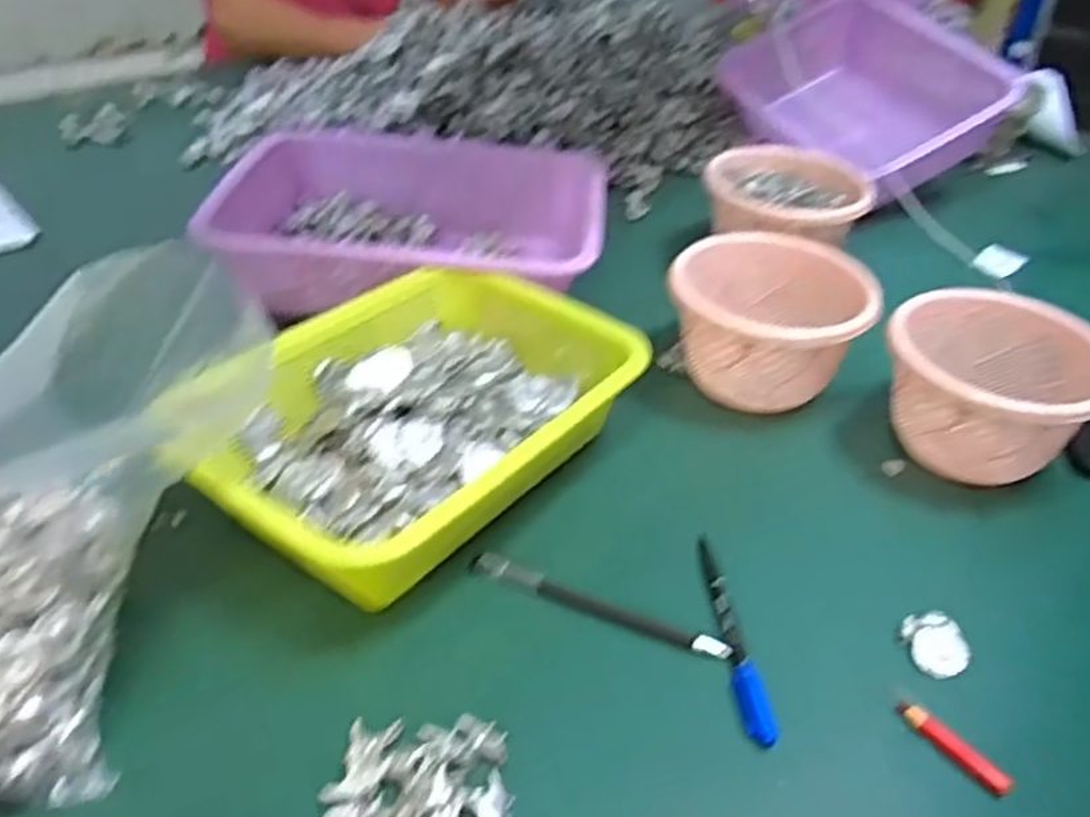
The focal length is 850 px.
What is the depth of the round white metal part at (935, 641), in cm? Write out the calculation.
Opposite edges: (920, 614), (950, 679)
Physical size across the view ≈ 4.0 cm
Size in pixels = sqrt((950 - 920)^2 + (679 - 614)^2) = 72 px
Depth = focal length * physical size / size in pixels = 850 * 4.0 / 72 = 47.2 cm
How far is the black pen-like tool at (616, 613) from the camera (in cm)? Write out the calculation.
Opposite edges: (474, 560), (732, 657)
Physical size across the view ≈ 15.7 cm
Size in pixels = sqrt((732 - 474)^2 + (657 - 560)^2) = 276 px
Depth = focal length * physical size / size in pixels = 850 * 15.7 / 276 = 48.4 cm
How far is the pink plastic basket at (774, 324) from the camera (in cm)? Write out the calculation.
Opposite edges: (669, 296), (883, 296)
Physical size across the view ≈ 16.2 cm
Size in pixels = 883 - 669 = 214 px
Depth = focal length * physical size / size in pixels = 850 * 16.2 / 214 = 64.3 cm
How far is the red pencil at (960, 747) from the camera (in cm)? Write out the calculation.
Opposite edges: (898, 703), (1009, 793)
Physical size across the view ≈ 7.2 cm
Size in pixels = sqrt((1009 - 898)^2 + (793 - 703)^2) = 143 px
Depth = focal length * physical size / size in pixels = 850 * 7.2 / 143 = 42.8 cm
